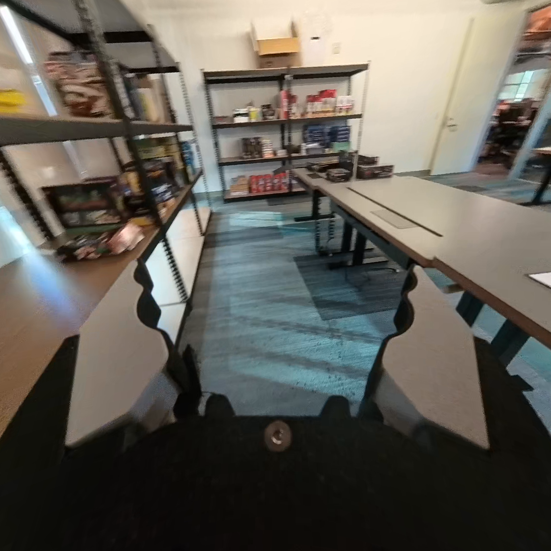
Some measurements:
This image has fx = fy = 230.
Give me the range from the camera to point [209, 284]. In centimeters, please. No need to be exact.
201 centimeters.
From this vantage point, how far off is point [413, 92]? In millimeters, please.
4182 millimeters.
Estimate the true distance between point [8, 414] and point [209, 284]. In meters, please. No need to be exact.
1.55 meters.
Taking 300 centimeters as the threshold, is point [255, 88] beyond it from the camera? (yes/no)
Yes.
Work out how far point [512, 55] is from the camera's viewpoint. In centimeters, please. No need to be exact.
400 centimeters.
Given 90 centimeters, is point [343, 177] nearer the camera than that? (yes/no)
No.
